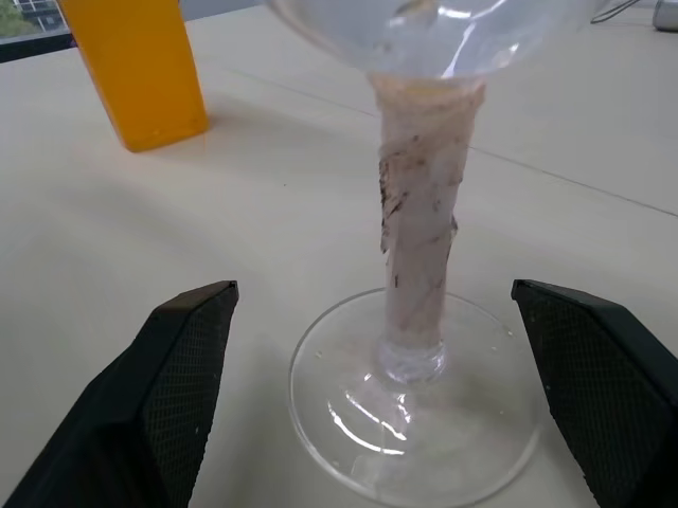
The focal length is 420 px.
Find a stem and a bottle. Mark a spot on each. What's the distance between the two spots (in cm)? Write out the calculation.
Stem: at (427, 115), depth: about 6.7 cm
Bottle: at (132, 41), depth: about 23.1 cm
Offset in the image plane: about 16.2 cm
Depth offset = 23.1 - 6.7 = 16.4 cm
Distance = sqrt(offset in the image plane^2 + depth offset^2) = sqrt(16.2^2 + 16.4^2) = 23.1 cm
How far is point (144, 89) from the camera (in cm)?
24.6
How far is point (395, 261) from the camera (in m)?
0.088
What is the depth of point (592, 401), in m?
0.071
